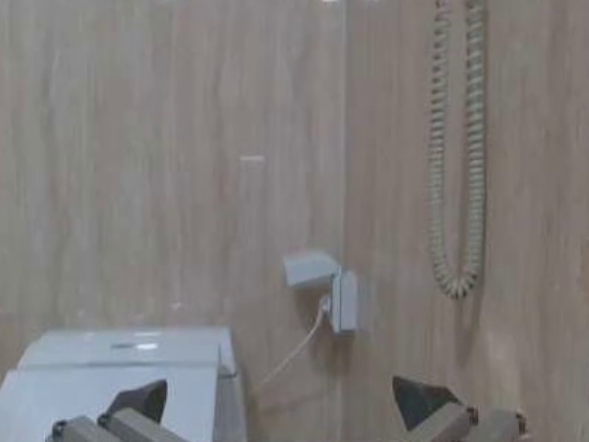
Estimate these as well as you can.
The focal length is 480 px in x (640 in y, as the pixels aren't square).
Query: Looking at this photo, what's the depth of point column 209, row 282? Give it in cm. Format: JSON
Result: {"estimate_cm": 106.8}
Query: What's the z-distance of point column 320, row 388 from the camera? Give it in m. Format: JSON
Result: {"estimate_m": 1.104}
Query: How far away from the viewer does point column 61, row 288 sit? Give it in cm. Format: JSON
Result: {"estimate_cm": 101.9}
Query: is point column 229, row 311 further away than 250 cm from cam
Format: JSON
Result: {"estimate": false}
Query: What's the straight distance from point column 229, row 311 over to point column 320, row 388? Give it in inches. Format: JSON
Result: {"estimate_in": 10.0}
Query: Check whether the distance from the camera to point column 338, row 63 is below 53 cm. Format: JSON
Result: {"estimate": false}
